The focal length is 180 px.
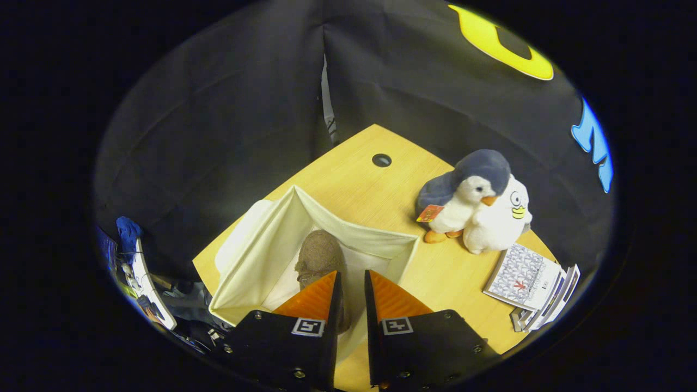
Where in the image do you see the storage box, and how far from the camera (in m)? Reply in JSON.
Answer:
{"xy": [256, 256], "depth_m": 0.217}

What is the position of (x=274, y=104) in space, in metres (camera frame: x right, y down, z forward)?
(-0.325, -0.464, 0.571)

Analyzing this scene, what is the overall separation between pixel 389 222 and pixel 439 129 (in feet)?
1.292

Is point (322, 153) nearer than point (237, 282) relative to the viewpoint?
No

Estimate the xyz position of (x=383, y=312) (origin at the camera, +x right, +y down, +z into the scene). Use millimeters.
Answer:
(17, 71, 83)

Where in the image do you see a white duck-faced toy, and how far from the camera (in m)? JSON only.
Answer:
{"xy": [503, 220], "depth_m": 0.244}

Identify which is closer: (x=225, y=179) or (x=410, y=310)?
(x=410, y=310)

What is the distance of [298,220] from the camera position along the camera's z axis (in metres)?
0.299

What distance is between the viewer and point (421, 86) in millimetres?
417

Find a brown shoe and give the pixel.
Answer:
(320, 256)

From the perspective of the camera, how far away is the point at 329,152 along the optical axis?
0.538 m

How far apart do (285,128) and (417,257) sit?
0.776 m

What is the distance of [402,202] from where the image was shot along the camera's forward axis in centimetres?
42.7

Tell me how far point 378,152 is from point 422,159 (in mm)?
140

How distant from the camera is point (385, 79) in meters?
0.474

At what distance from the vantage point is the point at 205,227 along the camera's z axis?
70.1 cm

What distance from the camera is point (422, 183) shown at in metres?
0.459

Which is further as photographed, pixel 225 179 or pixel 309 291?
pixel 225 179

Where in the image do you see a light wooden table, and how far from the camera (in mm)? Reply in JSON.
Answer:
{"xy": [359, 185], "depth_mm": 462}

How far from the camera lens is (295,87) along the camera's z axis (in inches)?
22.56

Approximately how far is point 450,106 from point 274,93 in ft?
2.108
